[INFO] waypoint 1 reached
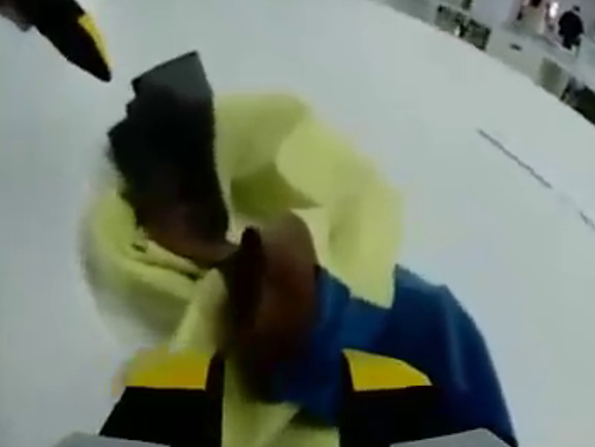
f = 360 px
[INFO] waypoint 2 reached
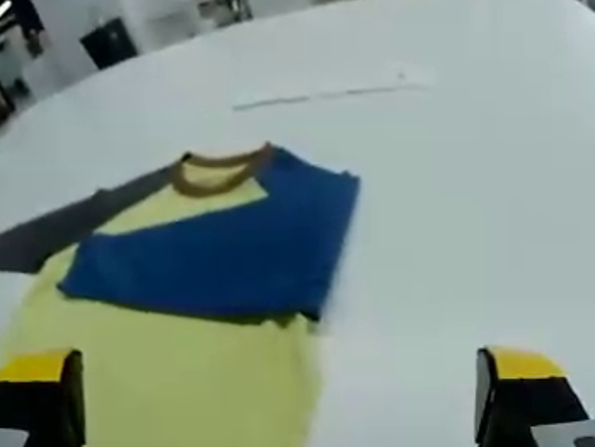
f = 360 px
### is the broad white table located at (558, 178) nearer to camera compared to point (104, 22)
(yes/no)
Yes

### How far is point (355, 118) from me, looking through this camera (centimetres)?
41.7 centimetres

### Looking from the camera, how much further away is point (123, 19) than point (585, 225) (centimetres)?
208.1 centimetres

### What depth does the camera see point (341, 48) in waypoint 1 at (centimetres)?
56.9 centimetres

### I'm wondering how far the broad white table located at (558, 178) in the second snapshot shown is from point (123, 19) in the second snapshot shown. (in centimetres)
303.6 centimetres

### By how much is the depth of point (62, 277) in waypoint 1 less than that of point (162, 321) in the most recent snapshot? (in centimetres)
10.2 centimetres

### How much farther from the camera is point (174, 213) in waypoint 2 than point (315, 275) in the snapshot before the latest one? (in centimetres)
26.0 centimetres

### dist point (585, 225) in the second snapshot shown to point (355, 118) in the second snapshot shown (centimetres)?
28.5 centimetres

